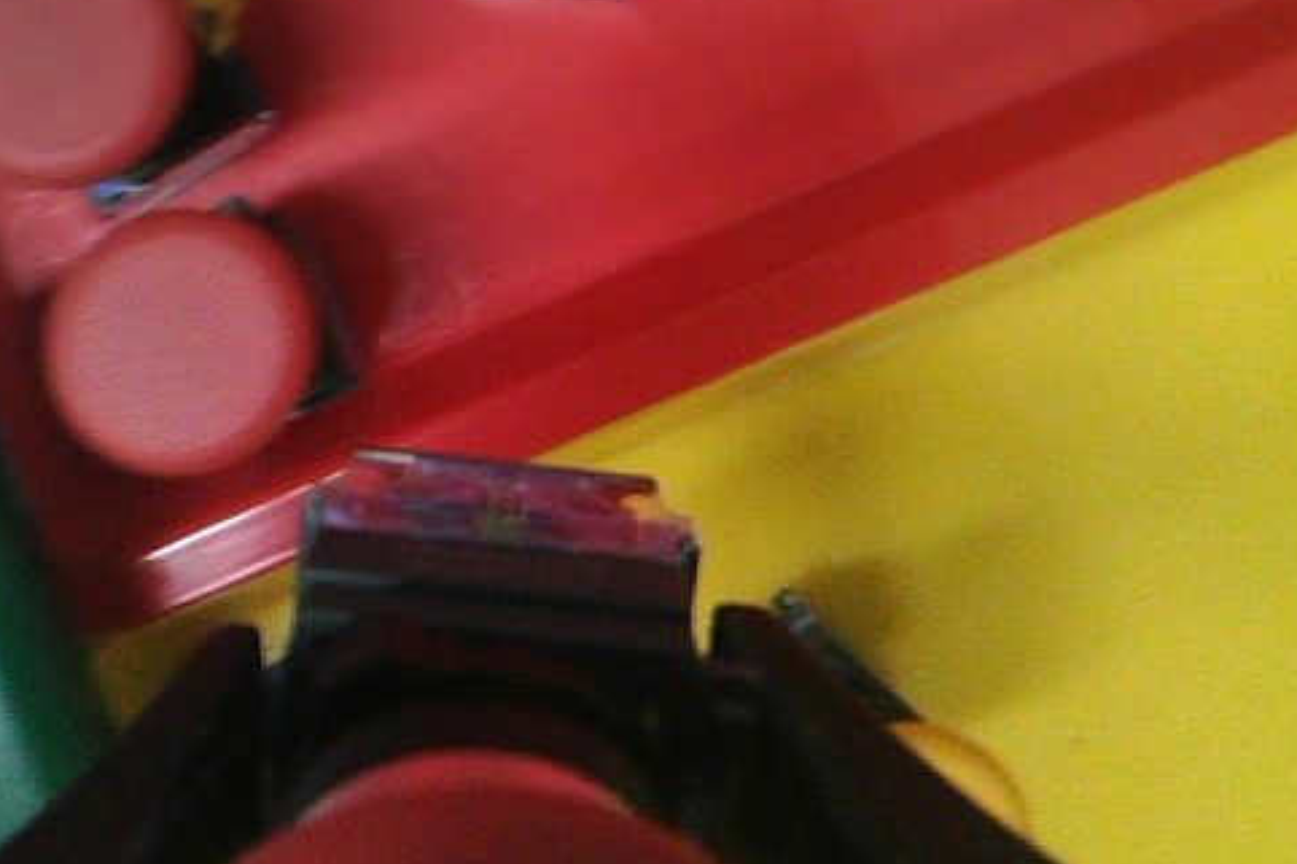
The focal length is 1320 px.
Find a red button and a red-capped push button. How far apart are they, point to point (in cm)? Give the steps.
Red button: pixel (60, 41), depth ≈ 19.0 cm
Red-capped push button: pixel (184, 329), depth ≈ 19.0 cm
Difference in the image plane ≈ 4.4 cm
Depth difference = 19.0 − 19.0 = 0.0 cm
Distance = √(difference in the image plane² + depth difference²) = √(4.4² + 0.0²) = 4.4 cm
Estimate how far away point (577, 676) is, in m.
0.10
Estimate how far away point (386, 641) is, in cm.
10.4
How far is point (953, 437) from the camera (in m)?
0.27
